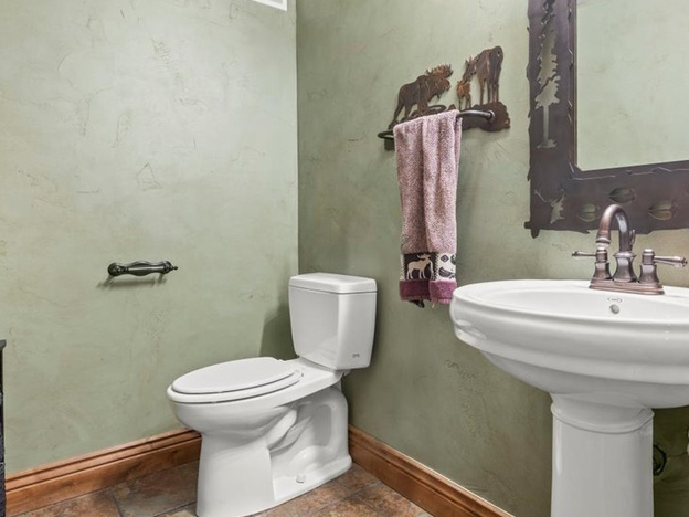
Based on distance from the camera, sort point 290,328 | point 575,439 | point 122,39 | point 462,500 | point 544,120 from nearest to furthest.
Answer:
point 575,439, point 544,120, point 462,500, point 122,39, point 290,328

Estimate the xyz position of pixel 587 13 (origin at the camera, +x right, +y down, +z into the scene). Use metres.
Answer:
(0.63, -0.63, 1.15)

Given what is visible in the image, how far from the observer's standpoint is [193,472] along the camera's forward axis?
2.09 m

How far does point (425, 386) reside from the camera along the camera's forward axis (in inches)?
67.6

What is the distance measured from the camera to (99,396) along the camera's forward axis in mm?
1988

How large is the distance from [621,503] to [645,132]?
794 millimetres

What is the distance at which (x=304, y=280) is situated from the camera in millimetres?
1986

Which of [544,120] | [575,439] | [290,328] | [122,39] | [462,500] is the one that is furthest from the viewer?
[290,328]

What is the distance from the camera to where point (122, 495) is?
1937 mm

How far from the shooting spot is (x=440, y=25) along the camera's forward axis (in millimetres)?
1543

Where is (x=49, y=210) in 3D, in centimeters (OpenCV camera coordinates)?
(-104, -18, 185)

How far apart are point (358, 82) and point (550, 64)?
87 centimetres

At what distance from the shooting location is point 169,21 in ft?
6.54

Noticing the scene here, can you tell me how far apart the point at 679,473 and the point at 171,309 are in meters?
1.80

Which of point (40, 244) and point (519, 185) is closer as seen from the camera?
point (519, 185)

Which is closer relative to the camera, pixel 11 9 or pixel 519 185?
pixel 519 185

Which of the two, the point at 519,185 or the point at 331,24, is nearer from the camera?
the point at 519,185

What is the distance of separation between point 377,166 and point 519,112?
2.15 ft

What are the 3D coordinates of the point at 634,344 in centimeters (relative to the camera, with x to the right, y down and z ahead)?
(43, 13, 69)

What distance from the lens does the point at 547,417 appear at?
131 centimetres

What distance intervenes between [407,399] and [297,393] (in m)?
0.40

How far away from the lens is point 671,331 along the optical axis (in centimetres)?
67

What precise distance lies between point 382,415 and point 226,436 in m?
0.58
